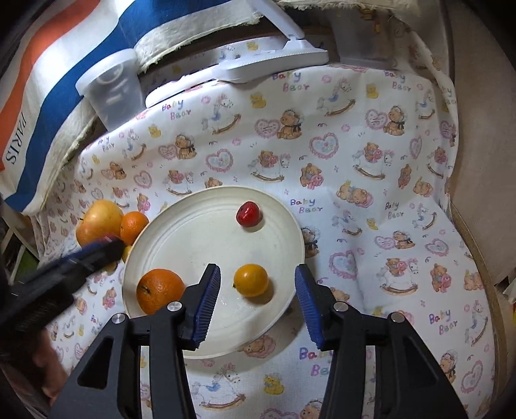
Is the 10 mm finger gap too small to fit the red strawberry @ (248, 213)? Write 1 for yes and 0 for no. 1
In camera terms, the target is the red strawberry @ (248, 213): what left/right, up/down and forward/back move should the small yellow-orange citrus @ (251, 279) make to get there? Left: 4 mm, then up: 52 mm, then forward: 59 mm
